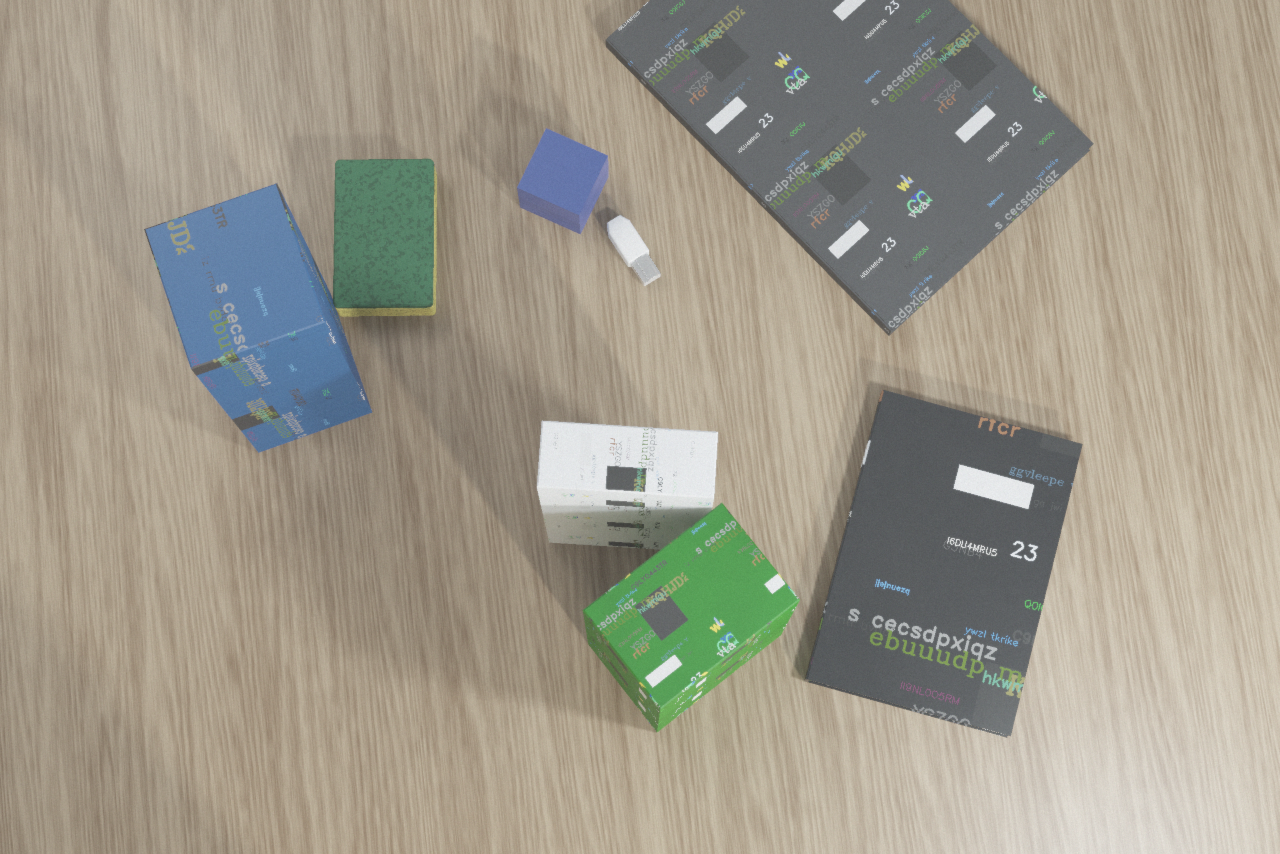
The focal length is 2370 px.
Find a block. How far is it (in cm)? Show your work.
Position in the image: (563, 181)
Opposite edges: (545, 218), (580, 144)
Apparent size = √((580 - 545)² + (218 - 144)²) = 82 px
Real size ≈ 4.9 cm
Distance = focal length · real size / apparent size = 2370 · 4.9 / 82 = 141.6 cm
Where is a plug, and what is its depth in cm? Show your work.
Position in the image: (632, 249)
Opposite edges: (613, 220), (652, 280)
Apparent size = √((652 - 613)² + (280 - 220)²) = 72 px
Real size ≈ 4.3 cm
Distance = focal length · real size / apparent size = 2370 · 4.3 / 72 = 141.5 cm
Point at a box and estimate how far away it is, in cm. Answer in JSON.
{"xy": [689, 617], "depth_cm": 120.7}
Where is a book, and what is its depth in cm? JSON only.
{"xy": [859, 129], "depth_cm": 141.2}
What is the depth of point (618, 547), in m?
1.374
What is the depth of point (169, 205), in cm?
141.5
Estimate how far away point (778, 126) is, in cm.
141.2
